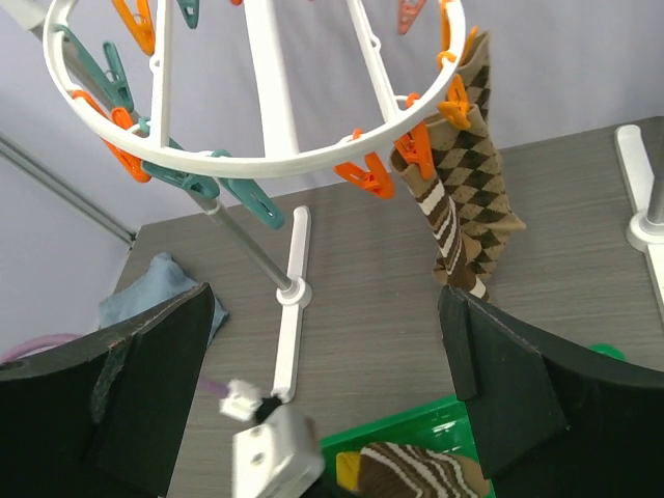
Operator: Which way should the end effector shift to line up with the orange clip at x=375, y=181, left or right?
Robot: right
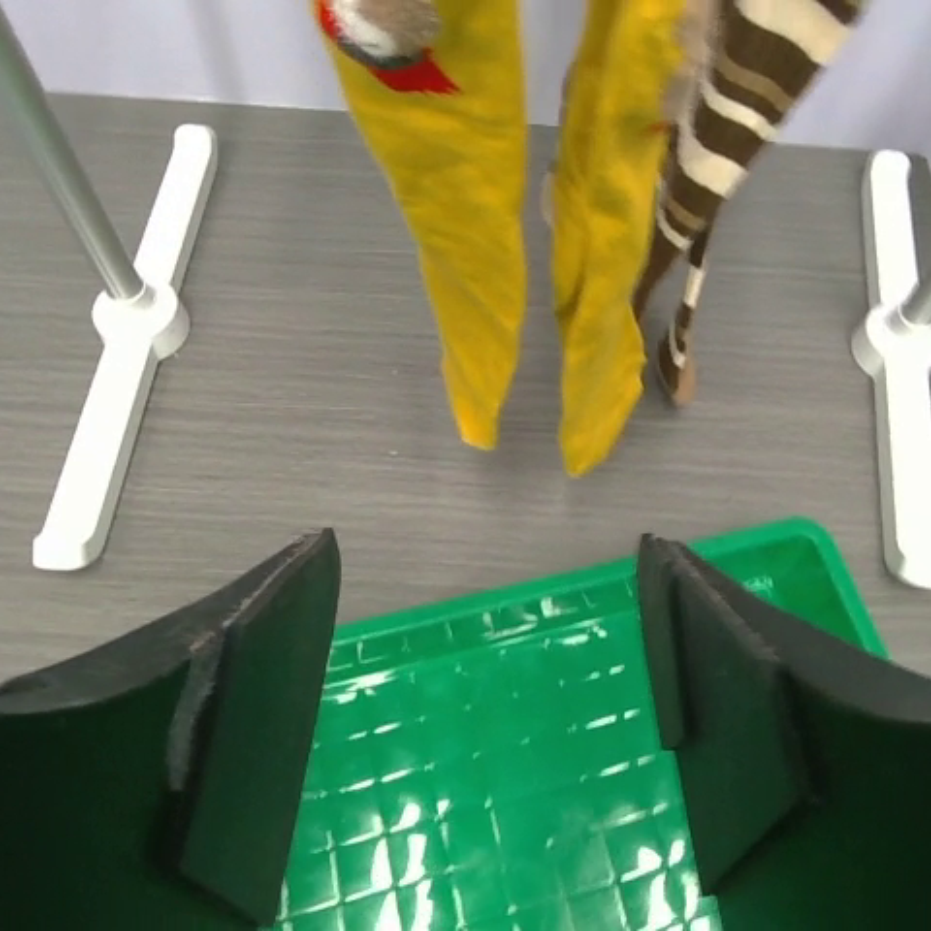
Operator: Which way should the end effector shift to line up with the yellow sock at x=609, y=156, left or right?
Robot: right
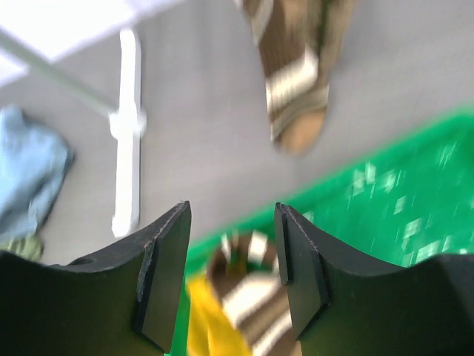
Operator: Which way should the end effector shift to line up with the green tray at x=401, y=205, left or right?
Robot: right
